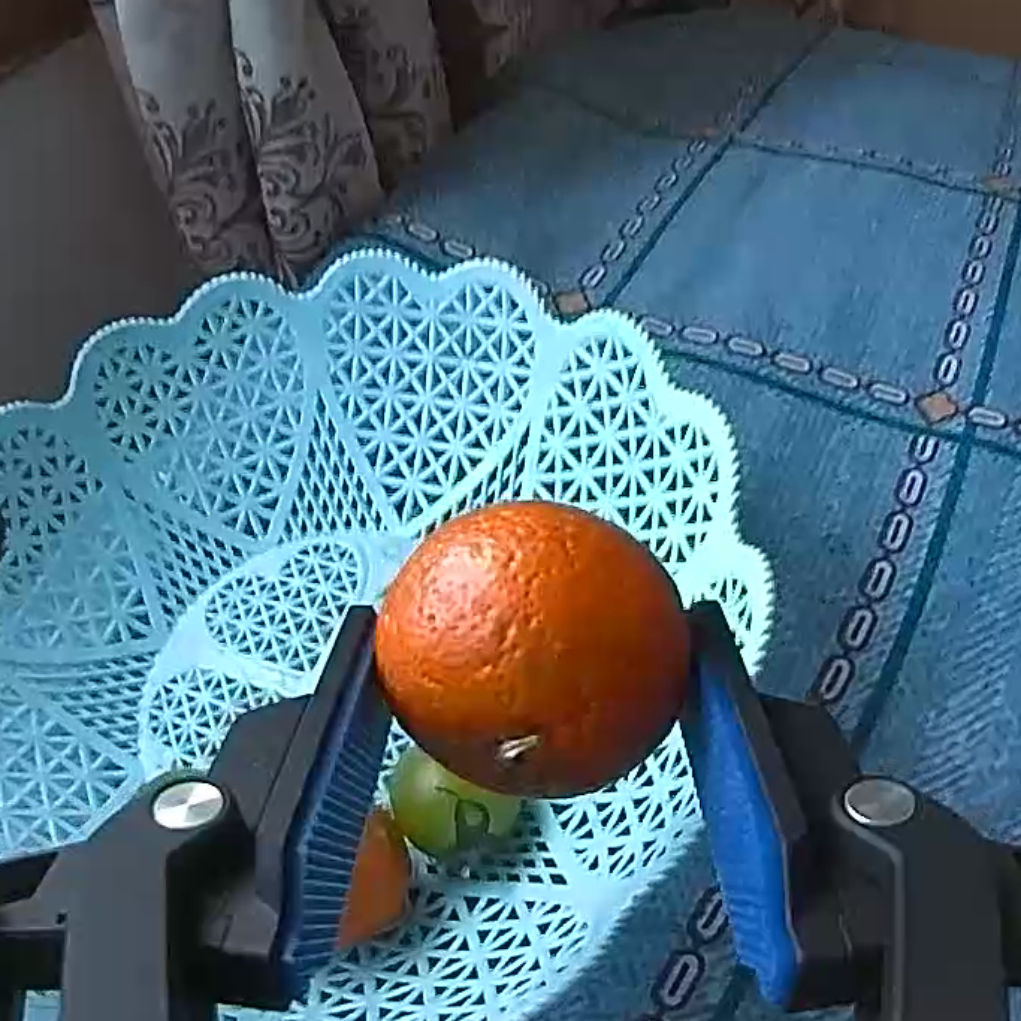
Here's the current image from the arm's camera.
Prompt: Given the pale-blue lattice plastic basket near (275, 426), is the round orange near (529, 643) left or right of it in the image?
Response: right

Prompt: In terms of width, is the round orange near (529, 643) smaller than 0.78 inches? (yes/no)
Response: No.

Prompt: Does the round orange near (529, 643) need to move down or up in the image so that it reaches the pale-blue lattice plastic basket near (275, 426)?
Response: up

Prompt: How does the round orange near (529, 643) compare with the pale-blue lattice plastic basket near (275, 426) in distance from the camera? Answer farther or closer.
Response: closer

